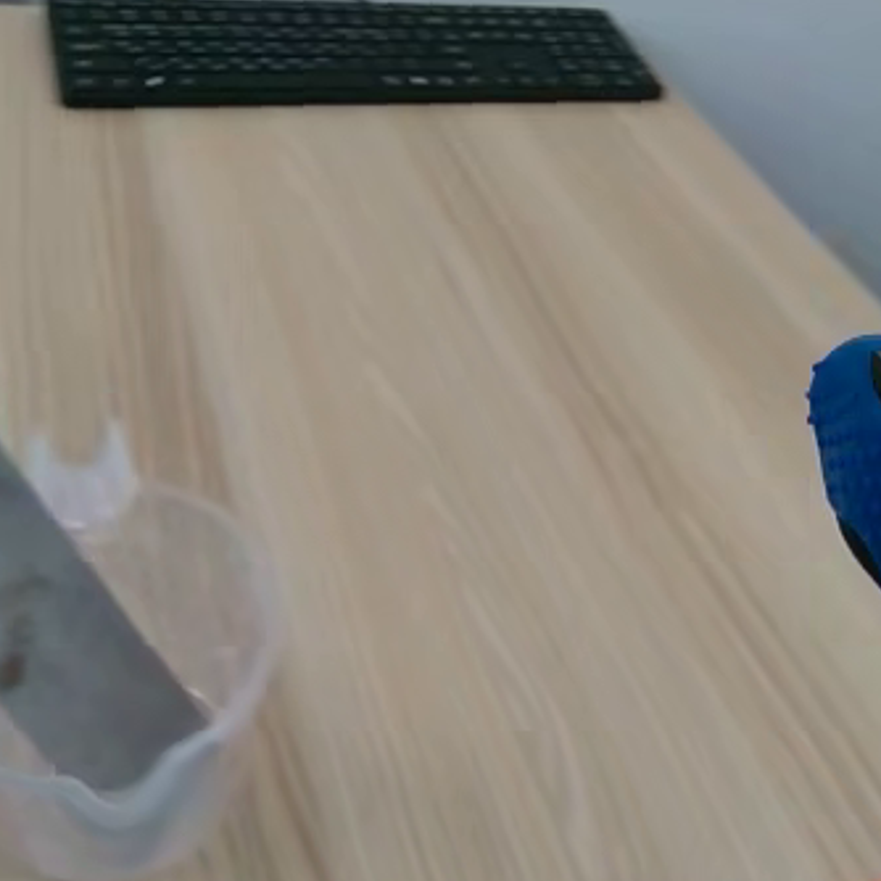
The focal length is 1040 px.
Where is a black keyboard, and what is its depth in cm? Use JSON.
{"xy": [130, 54], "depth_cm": 62.5}
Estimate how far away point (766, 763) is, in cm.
36.8
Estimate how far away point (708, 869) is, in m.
0.335
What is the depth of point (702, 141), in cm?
72.1
